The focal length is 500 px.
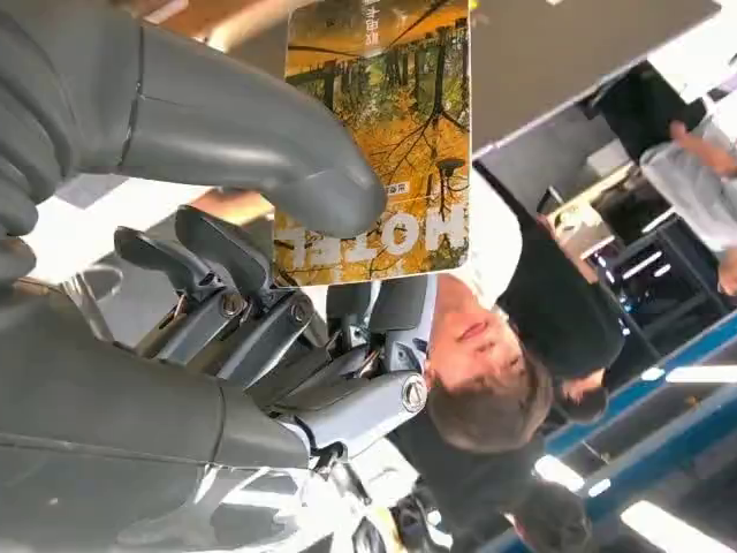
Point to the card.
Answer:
(381,138)

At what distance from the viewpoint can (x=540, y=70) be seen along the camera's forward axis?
0.390m

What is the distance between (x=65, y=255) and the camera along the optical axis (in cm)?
59.6

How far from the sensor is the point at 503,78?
39.5 cm

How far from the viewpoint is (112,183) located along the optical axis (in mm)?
528

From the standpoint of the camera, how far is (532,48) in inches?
15.91

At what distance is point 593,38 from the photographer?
15.55 inches

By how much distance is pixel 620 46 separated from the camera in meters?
0.385
